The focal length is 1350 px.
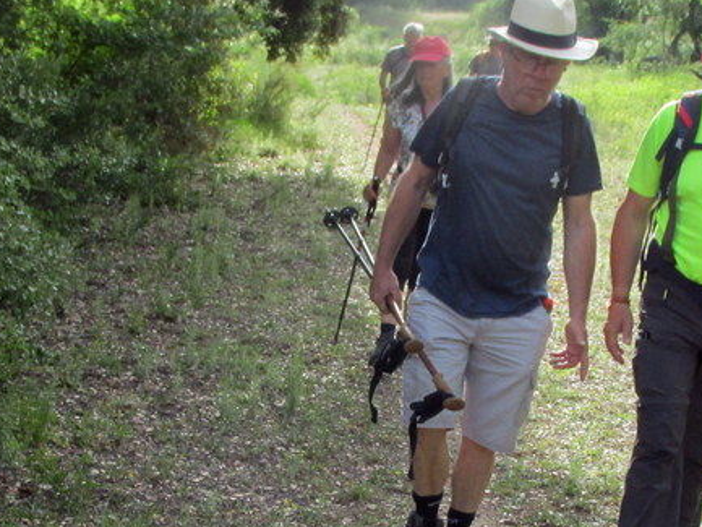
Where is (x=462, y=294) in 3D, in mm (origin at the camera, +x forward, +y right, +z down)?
(5031, 414, 115)

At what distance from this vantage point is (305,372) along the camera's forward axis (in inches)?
336

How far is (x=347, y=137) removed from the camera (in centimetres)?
2192

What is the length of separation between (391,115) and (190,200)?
5.53 meters

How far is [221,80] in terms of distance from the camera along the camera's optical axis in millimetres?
16819

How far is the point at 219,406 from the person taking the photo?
7653 millimetres

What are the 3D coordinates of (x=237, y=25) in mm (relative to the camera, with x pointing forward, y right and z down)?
(15556, -1320, -2764)

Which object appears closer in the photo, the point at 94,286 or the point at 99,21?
the point at 94,286

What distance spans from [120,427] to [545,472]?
7.38ft

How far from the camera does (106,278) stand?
10637 mm

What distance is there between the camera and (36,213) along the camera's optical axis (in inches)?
408

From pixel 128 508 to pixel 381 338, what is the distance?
150 centimetres

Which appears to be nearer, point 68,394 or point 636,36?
point 68,394

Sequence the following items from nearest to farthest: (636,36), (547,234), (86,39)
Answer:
(547,234) → (86,39) → (636,36)

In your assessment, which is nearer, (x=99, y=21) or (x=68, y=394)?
(x=68, y=394)

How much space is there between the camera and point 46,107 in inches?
388

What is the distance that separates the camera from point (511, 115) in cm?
502

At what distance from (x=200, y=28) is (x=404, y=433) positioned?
8.35 m

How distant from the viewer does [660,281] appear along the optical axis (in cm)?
501

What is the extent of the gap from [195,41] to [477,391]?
33.8 ft

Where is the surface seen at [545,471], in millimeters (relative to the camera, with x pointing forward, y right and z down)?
(7095, 1013, 1084)

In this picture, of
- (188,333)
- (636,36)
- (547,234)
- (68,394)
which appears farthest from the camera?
(636,36)

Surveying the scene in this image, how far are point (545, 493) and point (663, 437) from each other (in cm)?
189
